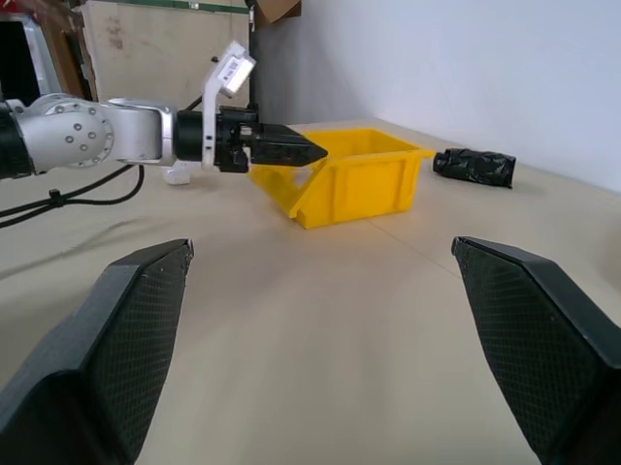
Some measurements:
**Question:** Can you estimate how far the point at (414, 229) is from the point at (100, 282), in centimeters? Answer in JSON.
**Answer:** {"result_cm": 42.6}

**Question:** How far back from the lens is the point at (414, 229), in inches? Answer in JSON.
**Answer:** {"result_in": 18.1}

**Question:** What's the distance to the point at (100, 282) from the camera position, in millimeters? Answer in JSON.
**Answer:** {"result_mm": 70}

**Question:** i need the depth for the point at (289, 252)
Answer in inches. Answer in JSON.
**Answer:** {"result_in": 15.5}

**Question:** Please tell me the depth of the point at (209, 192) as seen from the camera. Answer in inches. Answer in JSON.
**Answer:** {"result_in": 21.0}

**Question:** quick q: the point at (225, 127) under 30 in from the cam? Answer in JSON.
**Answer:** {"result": true}

